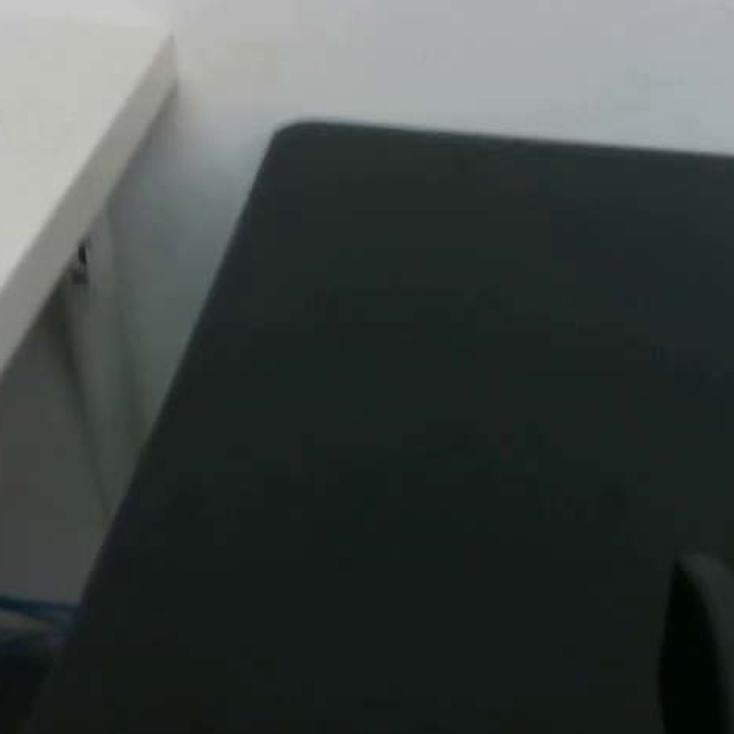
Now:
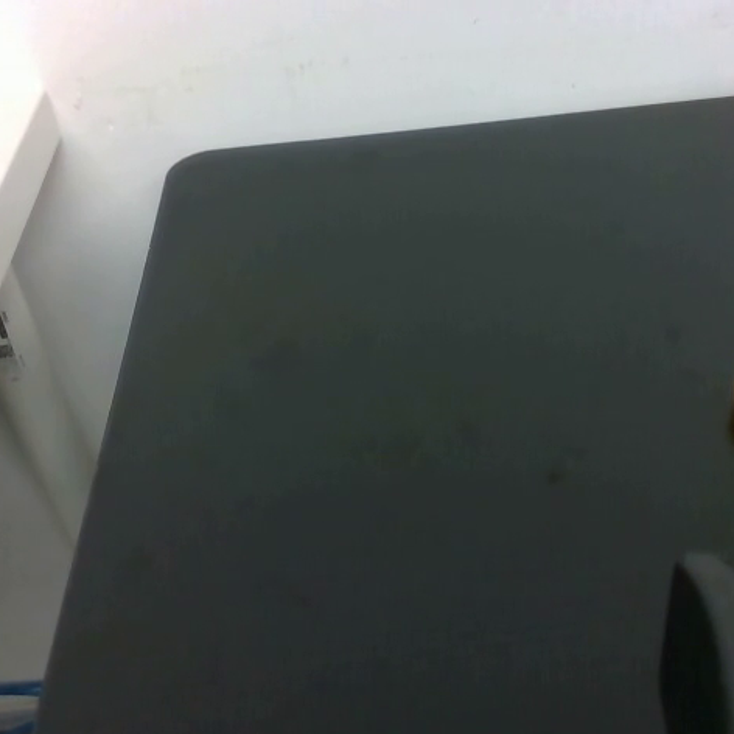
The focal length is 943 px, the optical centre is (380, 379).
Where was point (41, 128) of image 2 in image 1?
[162, 67]
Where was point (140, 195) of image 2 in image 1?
[241, 150]
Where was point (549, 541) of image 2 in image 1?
[597, 562]
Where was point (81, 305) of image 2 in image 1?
[161, 247]
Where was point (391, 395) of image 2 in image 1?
[461, 389]
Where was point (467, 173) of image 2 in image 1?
[570, 189]
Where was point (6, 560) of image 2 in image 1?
[36, 480]
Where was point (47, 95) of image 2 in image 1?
[173, 37]
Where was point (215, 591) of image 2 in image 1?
[261, 541]
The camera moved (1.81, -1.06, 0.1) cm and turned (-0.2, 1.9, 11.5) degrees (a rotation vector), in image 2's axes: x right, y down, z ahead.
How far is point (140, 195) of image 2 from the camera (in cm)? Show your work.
In image 1: (241, 150)
Lens distortion: small
Without the rotation = (241, 150) rotated by (0.2, -1.9, -11.5) degrees = (165, 181)
Parallax in x = 165 - 140 = 25 px
Pixels from centre = 165 - 380 = -215 px
Depth = (focal length * move right - pixels from centre * move ahead) / parallax = (943 * 1.81 - (-215) * 0.1) / 25 = (1706.83 - (-21.5)) / 25 = 1728.33 / 25 = 69.1 cm
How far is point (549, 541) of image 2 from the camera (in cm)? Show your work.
In image 1: (597, 562)
Lens distortion: small
Without the rotation = (597, 562) rotated by (0.2, -1.9, -11.5) degrees = (596, 514)
Parallax in x = 596 - 549 = 47 px
Pixels from centre = 596 - 380 = 216 px
Depth = (focal length * move right - pixels from centre * move ahead) / parallax = (943 * 1.81 - 216 * 0.1) / 47 = (1706.83 - 21.6) / 47 = 1685.23 / 47 = 35.9 cm
